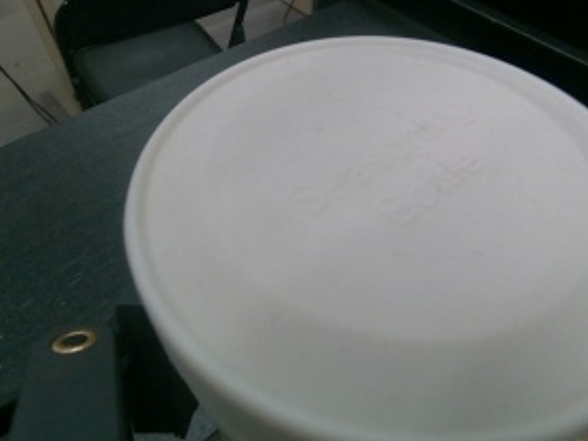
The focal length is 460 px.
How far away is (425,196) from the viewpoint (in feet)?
0.256

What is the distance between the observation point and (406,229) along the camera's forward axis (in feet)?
0.243

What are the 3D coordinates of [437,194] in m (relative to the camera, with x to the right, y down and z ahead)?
(0.025, -0.005, 0.078)

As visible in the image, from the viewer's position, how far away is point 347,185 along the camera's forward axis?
80mm

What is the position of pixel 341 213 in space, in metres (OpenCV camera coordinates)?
(0.008, -0.001, 0.076)

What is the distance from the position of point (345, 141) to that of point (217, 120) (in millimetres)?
26

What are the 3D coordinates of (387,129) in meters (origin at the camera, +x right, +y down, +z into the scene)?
(0.018, -0.018, 0.088)

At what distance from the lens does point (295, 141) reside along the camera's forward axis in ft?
0.284

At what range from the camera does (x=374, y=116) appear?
3.55 inches

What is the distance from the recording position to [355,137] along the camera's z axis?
0.087 metres

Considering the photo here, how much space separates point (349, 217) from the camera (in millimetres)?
76

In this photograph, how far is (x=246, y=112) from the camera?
0.092m

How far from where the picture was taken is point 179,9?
102.3 cm
